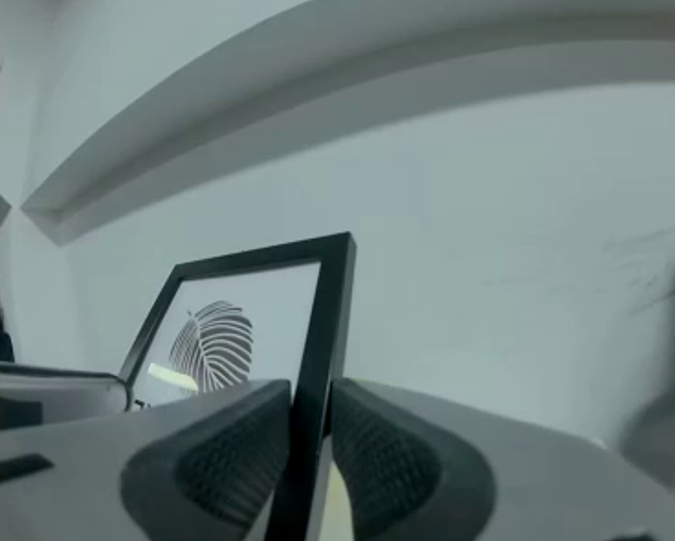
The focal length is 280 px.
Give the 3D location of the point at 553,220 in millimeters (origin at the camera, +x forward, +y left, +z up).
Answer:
(380, -342, 70)

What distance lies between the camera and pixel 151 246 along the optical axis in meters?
0.602

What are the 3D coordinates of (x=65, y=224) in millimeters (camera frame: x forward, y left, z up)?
(744, 1018, 149)

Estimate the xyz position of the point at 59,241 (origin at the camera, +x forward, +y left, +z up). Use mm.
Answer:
(760, 1067, 87)

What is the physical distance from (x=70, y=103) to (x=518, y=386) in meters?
1.214

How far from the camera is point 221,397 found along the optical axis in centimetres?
9.0

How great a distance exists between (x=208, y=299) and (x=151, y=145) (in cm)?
65.1

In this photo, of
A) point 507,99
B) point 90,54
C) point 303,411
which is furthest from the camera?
point 90,54

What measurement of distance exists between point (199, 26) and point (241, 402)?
22.10 inches

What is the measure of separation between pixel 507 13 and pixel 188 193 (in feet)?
2.421

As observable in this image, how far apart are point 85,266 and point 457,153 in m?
1.093

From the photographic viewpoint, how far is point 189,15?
339mm

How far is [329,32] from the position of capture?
1.144 ft

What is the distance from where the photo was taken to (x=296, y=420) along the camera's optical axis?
111mm

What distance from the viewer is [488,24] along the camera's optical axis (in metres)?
0.357

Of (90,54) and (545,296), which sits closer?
(545,296)

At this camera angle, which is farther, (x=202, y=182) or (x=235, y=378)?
(x=202, y=182)

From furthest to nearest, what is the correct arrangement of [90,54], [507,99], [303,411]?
1. [90,54]
2. [507,99]
3. [303,411]

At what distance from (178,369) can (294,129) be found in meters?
0.469

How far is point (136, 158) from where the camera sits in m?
0.596

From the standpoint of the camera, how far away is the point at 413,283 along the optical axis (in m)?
0.448

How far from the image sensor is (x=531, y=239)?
39.3 centimetres

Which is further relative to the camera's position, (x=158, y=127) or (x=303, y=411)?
(x=158, y=127)
